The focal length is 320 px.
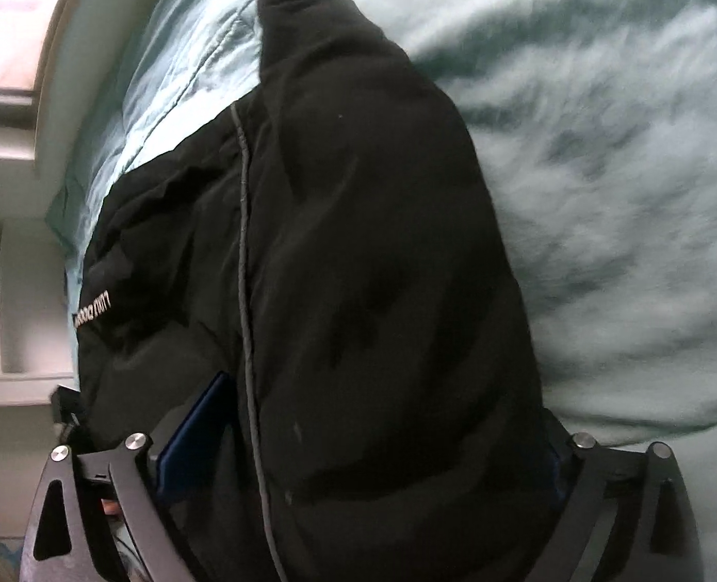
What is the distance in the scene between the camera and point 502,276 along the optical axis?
7.0 centimetres

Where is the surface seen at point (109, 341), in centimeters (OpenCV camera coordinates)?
(-13.6, 2.8, 13.1)

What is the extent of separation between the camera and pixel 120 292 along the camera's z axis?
124 millimetres

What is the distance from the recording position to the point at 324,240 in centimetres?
7.0

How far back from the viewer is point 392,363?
0.209 ft

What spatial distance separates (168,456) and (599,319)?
11.7 cm

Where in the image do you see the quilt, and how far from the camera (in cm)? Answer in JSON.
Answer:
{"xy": [620, 199], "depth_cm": 5.5}

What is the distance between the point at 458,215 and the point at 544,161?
31 mm

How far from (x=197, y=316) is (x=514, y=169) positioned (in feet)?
0.434

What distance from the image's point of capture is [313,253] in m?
0.071

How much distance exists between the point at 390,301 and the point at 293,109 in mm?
61

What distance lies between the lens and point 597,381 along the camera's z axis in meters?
0.062

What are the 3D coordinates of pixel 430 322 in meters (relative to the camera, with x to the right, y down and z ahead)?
(0.015, 0.007, 0.064)

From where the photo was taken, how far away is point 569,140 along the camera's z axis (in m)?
0.061

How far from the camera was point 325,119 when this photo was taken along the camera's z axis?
0.073m

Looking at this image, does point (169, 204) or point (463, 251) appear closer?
point (463, 251)

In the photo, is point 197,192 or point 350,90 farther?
point 197,192
